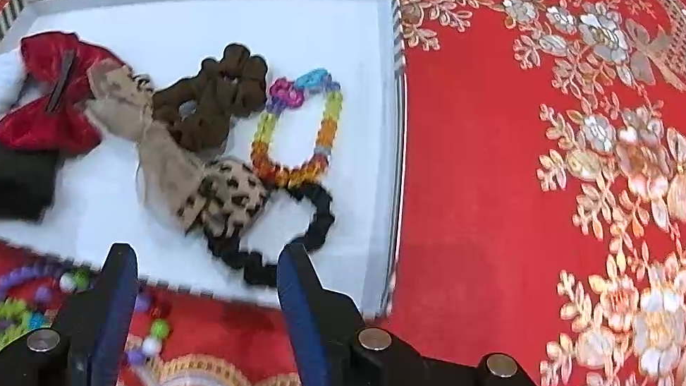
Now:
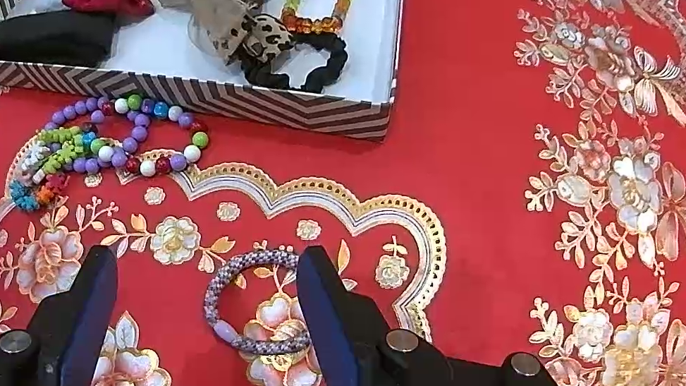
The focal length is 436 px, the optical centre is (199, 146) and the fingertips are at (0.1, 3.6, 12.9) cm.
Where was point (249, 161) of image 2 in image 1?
[218, 354]
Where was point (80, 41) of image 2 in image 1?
[19, 186]
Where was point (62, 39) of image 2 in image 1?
out of view
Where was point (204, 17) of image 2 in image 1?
[153, 173]
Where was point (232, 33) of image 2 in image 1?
[187, 202]
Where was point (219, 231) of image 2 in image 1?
out of view
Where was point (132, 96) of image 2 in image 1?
[78, 273]
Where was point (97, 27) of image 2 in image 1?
[36, 168]
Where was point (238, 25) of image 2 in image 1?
[194, 192]
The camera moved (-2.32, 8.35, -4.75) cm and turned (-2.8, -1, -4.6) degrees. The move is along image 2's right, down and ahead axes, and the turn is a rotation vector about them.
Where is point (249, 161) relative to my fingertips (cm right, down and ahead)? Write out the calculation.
Match in image 1: (218, 354)
Lens distortion: too large to triangulate
Depth ≈ 24.6 cm
Right of the camera = (x - centre x) × depth / focal length = (249 - 199) × 24.6 / 436 = 2.8 cm
Down from the camera = (y - centre y) × depth / focal length = (161 - 146) × 24.6 / 436 = 0.8 cm
From the fingertips = (right, down, depth) - fingertips = (2.8, 0.8, 24.6) - (0.1, 3.6, 12.9) = (2.7, -2.8, 11.7) cm
Would the fingertips close on that exact spot? no
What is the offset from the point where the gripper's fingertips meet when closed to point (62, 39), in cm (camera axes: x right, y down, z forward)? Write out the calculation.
Match in image 1: out of view, so can't triangulate
Depth ≈ 31.0 cm
Right of the camera ≈ -10.3 cm
Down from the camera ≈ -8.1 cm
From the fingertips = (right, down, depth) - fingertips = (-10.3, -8.1, 31.0) - (0.1, 3.6, 12.9) = (-10.4, -11.7, 18.1) cm
Would the fingertips close on that exact spot? no
